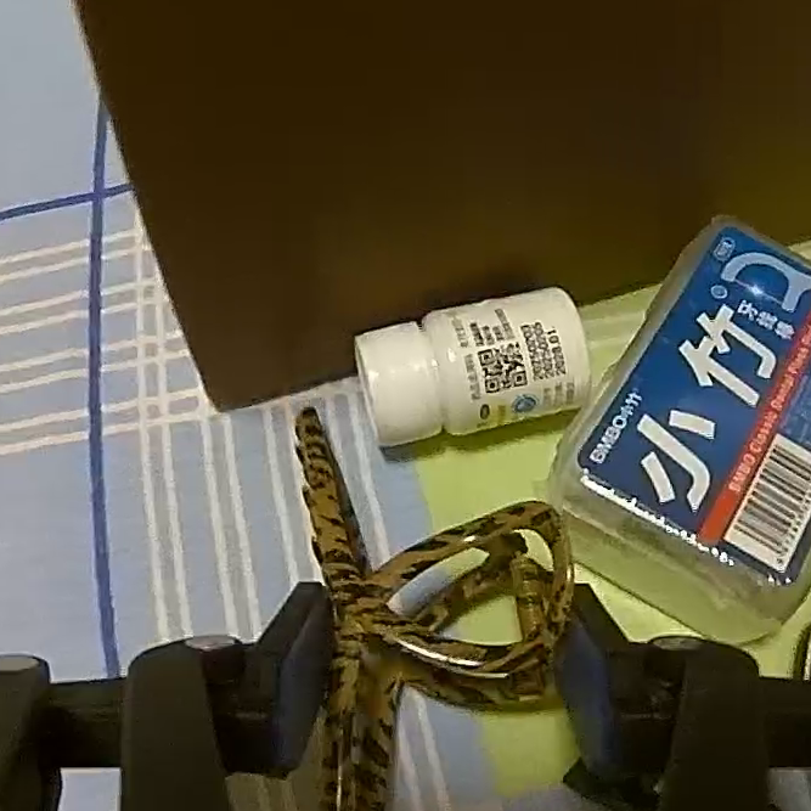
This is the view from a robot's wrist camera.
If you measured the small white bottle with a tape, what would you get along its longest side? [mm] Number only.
47
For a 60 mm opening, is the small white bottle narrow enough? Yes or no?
yes
